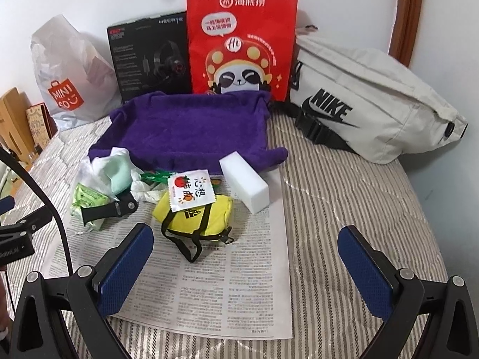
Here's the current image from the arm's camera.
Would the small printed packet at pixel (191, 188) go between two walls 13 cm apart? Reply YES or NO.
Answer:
YES
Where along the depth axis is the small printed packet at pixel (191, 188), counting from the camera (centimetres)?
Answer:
29.8 cm
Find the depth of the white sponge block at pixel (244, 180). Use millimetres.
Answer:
283 mm
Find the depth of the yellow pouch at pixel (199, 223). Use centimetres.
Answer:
27.0 cm
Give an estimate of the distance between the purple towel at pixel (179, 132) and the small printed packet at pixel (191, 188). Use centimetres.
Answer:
17.9 cm
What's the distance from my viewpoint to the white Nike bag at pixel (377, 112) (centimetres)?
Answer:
32.5 cm
